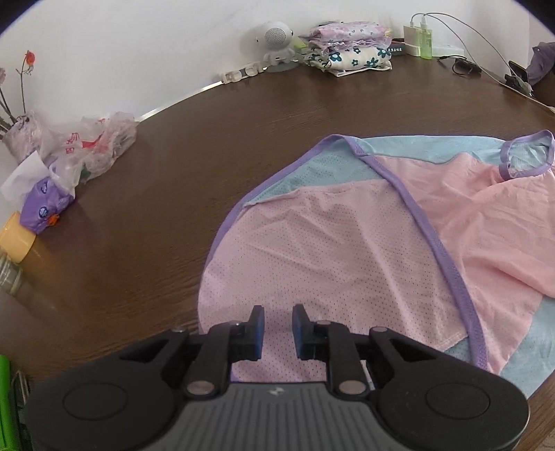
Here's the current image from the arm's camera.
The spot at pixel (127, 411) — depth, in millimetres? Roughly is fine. The spot at pixel (127, 411) sits about 44 mm away.
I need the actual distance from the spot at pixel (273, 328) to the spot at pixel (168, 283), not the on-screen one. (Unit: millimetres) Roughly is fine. approx 106 mm
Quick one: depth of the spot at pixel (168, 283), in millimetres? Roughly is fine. The depth is 213 mm.
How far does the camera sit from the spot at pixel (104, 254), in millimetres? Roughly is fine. It's 262 mm away.
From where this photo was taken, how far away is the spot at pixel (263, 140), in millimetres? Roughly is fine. I'd say 310 mm.
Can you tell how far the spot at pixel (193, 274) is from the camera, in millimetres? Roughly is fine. Roughly 212 mm from the viewpoint.
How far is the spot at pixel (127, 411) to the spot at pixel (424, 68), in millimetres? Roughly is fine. Roughly 673 mm.
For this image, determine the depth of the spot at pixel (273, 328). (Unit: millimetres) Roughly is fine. The spot at pixel (273, 328) sits about 169 mm away.
